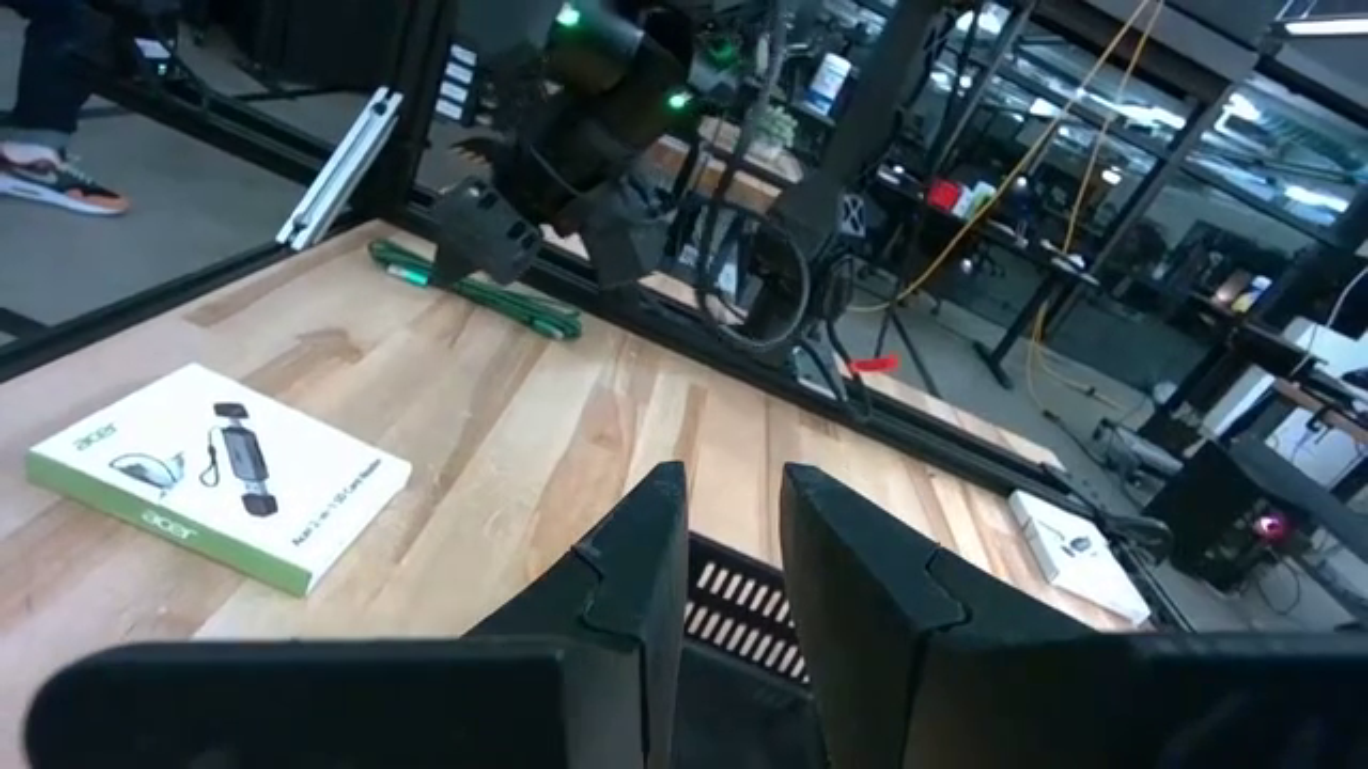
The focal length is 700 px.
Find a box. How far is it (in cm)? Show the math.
Position in the image: (197, 460)
Opposite edges: (94, 414), (361, 530)
Apparent size = sqrt((361 - 94)**2 + (530 - 414)**2) = 291 px
True size ~ 11.7 cm
Distance from the camera = focal length * true size / apparent size = 700 * 11.7 / 291 = 28.1 cm
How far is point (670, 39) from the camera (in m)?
0.365
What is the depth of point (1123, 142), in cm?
388.3
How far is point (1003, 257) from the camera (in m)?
4.047
